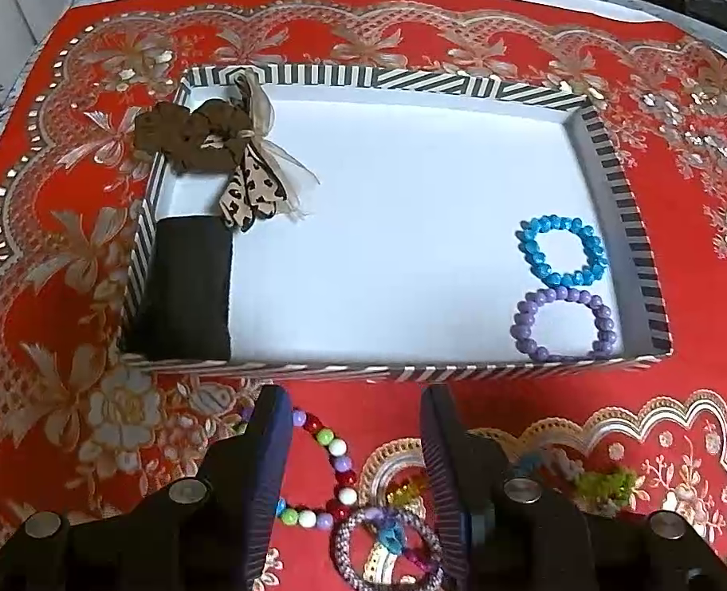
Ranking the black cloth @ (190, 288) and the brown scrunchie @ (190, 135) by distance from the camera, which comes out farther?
The brown scrunchie.
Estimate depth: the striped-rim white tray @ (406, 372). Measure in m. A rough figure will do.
0.25 m.
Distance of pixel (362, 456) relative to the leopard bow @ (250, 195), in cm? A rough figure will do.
17 cm.
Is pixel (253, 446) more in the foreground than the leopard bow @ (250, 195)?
Yes.
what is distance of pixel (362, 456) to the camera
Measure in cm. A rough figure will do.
26 cm.
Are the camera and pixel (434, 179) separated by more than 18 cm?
Yes.
